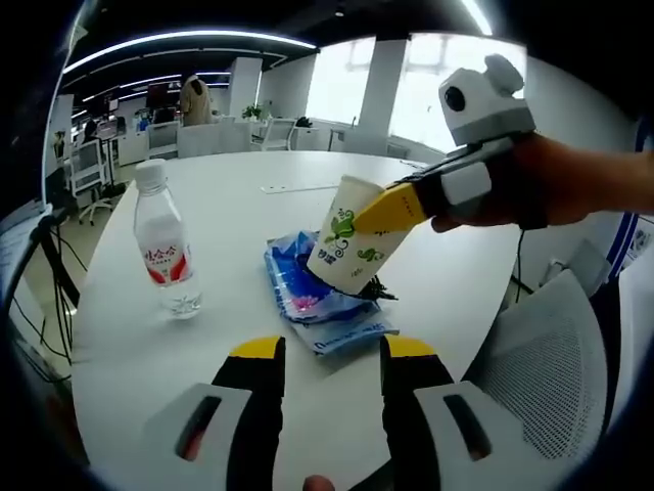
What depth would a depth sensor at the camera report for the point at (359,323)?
9.4 inches.
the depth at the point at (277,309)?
9.9 inches.
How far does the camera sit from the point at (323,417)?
5.9 inches.
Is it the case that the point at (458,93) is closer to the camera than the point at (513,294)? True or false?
True.
